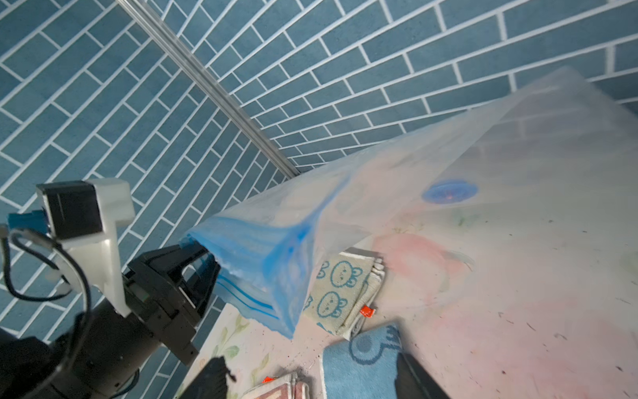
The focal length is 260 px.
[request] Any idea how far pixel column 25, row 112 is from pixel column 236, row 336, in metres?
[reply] 0.596 metres
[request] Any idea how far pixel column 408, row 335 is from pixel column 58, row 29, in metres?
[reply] 0.831 metres
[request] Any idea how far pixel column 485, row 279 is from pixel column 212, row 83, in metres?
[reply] 0.727 metres
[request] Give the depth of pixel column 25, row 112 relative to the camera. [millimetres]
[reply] 481 millimetres
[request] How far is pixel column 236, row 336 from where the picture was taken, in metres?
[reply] 0.603 metres
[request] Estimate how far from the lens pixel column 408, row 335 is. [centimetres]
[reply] 39.3 centimetres
